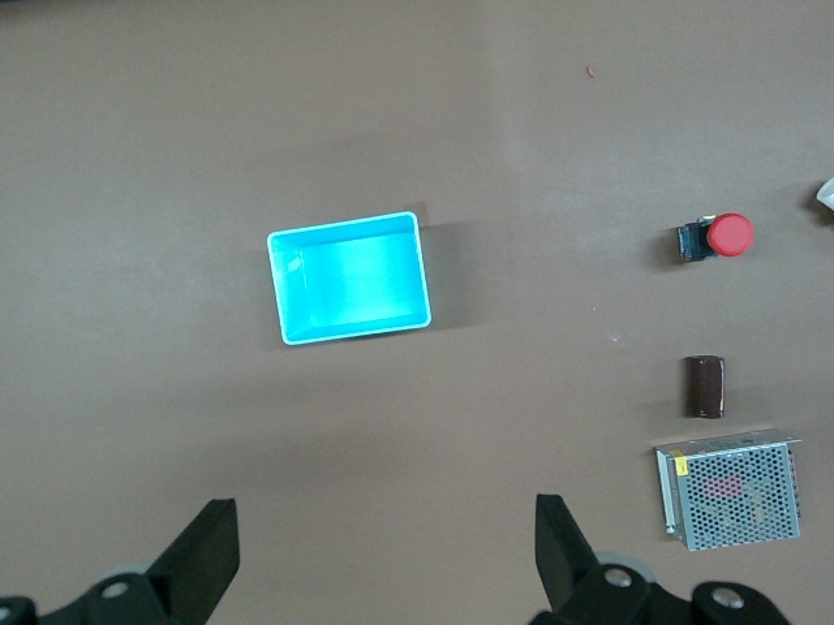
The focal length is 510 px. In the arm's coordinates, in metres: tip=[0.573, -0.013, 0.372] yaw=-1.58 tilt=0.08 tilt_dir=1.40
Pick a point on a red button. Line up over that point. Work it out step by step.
Red button: at (731, 235)
Where the gripper would land: (440, 349)
Offset right in the image ≈ 0.262 m
Offset up in the image ≈ 0.109 m
Image right, in the arm's axes = (cos(yaw), sin(yaw)) = (cos(-1.58), sin(-1.58)) = (-0.009, -1.000)
Image up, in the arm's axes = (-sin(yaw), cos(yaw)) = (1.000, -0.009)
Move = offset right × image right + offset up × image up = 0.262 × (-0.009, -1.000) + 0.109 × (1.000, -0.009) = (0.107, -0.263) m
New position = tip + move = (0.573, -0.013) + (0.107, -0.263) = (0.680, -0.276) m
Distance to move = √(0.107² + (-0.263)²) = 0.284 m
Already lined up (within 0.02 m)? 0.284 ≥ 0.02, so no
